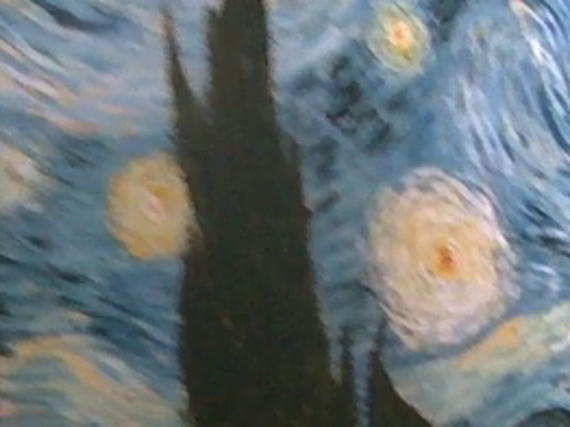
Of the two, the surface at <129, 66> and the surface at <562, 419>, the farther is the surface at <562, 419>.
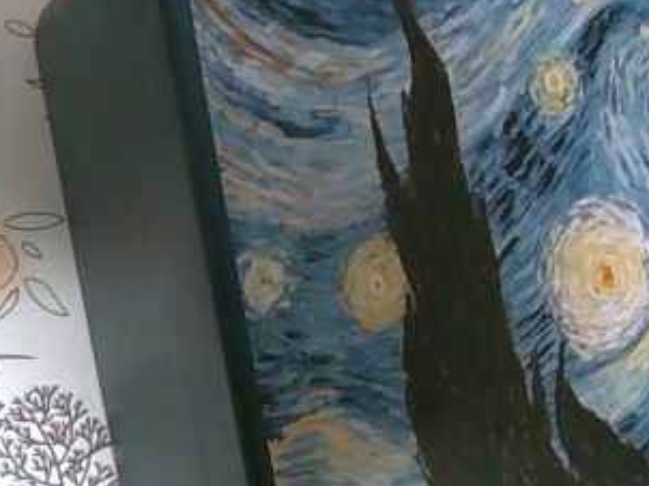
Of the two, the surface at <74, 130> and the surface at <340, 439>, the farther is the surface at <74, 130>.
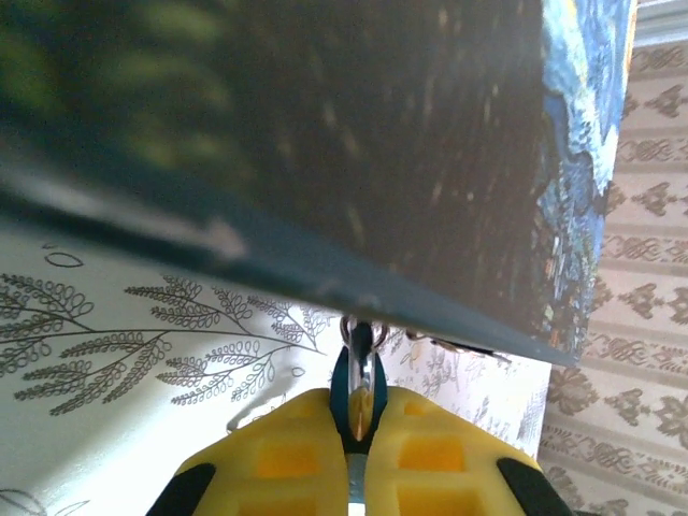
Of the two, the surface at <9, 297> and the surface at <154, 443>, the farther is the surface at <154, 443>.
